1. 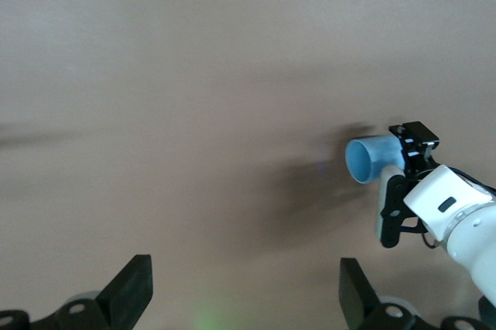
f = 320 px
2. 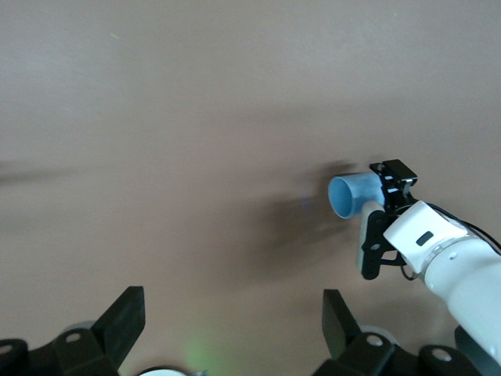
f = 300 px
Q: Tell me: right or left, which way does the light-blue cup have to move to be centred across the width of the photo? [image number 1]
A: left
